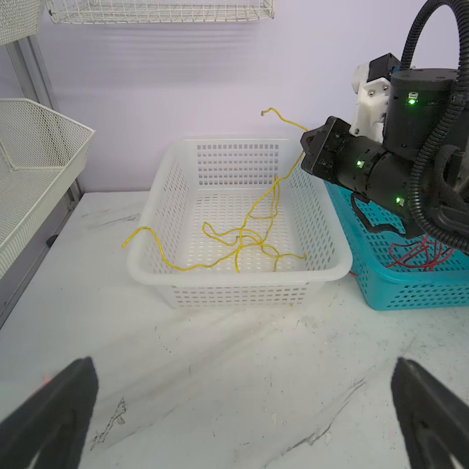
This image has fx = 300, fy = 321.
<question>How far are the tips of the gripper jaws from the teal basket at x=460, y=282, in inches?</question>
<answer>13.1 in.</answer>
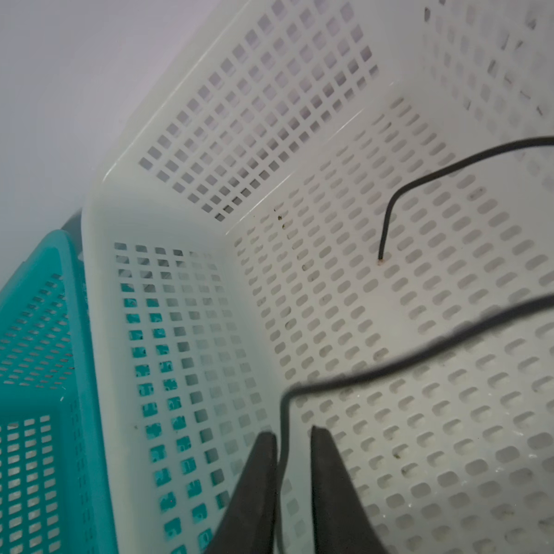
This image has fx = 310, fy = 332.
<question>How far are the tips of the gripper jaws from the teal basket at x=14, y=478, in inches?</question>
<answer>14.6 in.</answer>
